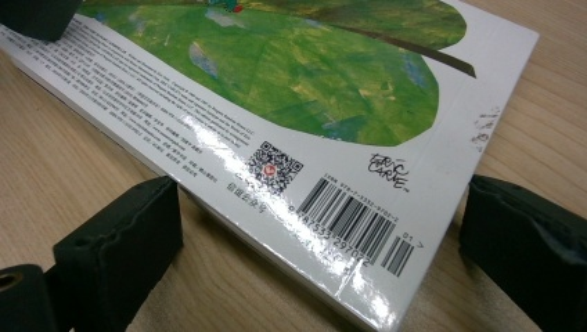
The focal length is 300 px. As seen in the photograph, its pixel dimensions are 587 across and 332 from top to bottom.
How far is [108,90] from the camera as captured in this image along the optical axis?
90 mm

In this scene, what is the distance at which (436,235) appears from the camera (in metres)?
0.070

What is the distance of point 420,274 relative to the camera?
6.5 centimetres

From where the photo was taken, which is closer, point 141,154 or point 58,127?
point 141,154

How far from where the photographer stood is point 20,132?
116 millimetres

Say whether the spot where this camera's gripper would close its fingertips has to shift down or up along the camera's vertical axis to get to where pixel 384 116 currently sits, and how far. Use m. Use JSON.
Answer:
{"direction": "up", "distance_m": 0.021}

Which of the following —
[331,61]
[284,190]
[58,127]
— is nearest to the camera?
[284,190]

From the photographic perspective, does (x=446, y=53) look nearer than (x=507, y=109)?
Yes

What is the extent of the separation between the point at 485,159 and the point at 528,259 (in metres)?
0.056

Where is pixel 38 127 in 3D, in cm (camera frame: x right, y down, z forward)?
(-9.9, -1.5, 11.7)

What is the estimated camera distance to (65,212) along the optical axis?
0.330 feet

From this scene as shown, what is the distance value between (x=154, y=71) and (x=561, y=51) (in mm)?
168

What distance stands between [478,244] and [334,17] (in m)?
0.085

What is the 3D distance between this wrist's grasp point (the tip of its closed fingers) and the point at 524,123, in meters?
0.084

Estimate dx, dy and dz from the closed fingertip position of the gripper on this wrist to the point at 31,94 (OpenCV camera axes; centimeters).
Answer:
(-11.8, -3.6, 1.2)

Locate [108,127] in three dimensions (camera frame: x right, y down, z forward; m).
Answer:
(-0.052, -0.011, 0.084)

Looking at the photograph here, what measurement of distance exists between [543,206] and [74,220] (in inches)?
5.16

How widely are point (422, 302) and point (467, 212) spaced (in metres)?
0.031

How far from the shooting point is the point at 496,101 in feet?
0.293

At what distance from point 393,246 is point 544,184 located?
0.246 feet

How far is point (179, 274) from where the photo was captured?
0.091 metres

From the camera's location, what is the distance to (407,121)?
8.5 centimetres

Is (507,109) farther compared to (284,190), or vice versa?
(507,109)

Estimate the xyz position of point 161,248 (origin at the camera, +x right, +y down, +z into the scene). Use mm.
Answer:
(-31, 19, 70)

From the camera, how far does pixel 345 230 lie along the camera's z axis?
0.230ft

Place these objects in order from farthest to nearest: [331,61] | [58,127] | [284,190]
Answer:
[58,127] → [331,61] → [284,190]

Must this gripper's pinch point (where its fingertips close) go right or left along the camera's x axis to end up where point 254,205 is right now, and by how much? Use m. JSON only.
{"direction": "left", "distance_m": 0.018}
